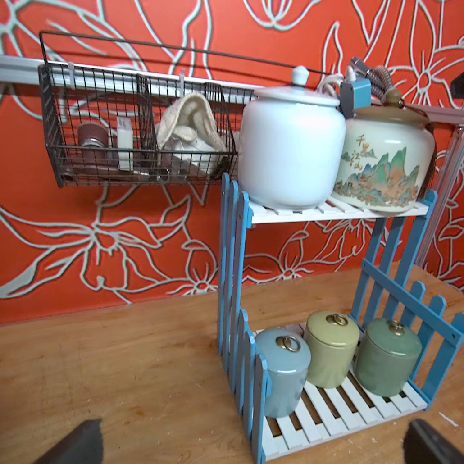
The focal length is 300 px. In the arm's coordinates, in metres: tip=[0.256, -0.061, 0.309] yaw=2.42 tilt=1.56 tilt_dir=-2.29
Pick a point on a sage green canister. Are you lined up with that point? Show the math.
Sage green canister: pixel (390, 350)
Spot straight below the gripper: below the image
Offset right in the image ≈ 0.221 m
Offset up in the image ≈ 0.271 m
Image right, in the arm's axes = (cos(yaw), sin(yaw)) = (cos(2.42), sin(2.42)) = (-0.751, 0.661)
Image up, in the arm's axes = (-sin(yaw), cos(yaw)) = (-0.661, -0.751)
Move = offset right · image right + offset up · image up = 0.221 · (-0.751, 0.661) + 0.271 · (-0.661, -0.751) = (-0.345, -0.057) m
New position = tip + move = (0.256, -0.061) + (-0.345, -0.057) = (-0.089, -0.118) m
Distance to move = √((-0.345)² + (-0.057)²) = 0.350 m
Lined up (within 0.02 m)? 0.350 ≥ 0.02, so no
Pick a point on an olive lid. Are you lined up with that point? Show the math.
Olive lid: pixel (333, 327)
Spot straight below the gripper: below the image
Offset right in the image ≈ 0.141 m
Offset up in the image ≈ 0.297 m
Image right, in the arm's axes = (cos(yaw), sin(yaw)) = (cos(2.42), sin(2.42)) = (-0.751, 0.661)
Image up, in the arm's axes = (-sin(yaw), cos(yaw)) = (-0.661, -0.751)
Move = offset right · image right + offset up · image up = 0.141 · (-0.751, 0.661) + 0.297 · (-0.661, -0.751) = (-0.302, -0.130) m
New position = tip + move = (0.256, -0.061) + (-0.302, -0.130) = (-0.046, -0.191) m
Distance to move = √((-0.302)² + (-0.130)²) = 0.329 m
Lined up (within 0.02 m)? 0.329 ≥ 0.02, so no
